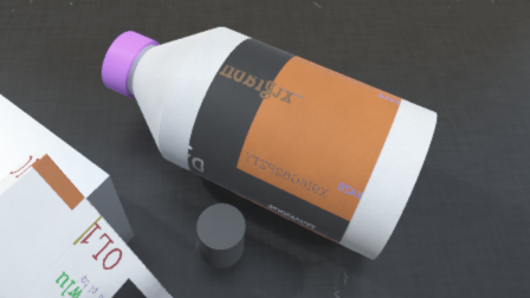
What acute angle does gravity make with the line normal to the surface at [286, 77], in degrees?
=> Approx. 5 degrees
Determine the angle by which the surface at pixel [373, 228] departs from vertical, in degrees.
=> Approx. 22 degrees
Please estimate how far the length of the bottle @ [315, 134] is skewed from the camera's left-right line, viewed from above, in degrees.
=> Approx. 26 degrees
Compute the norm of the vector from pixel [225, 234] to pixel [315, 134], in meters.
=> Approx. 0.057 m
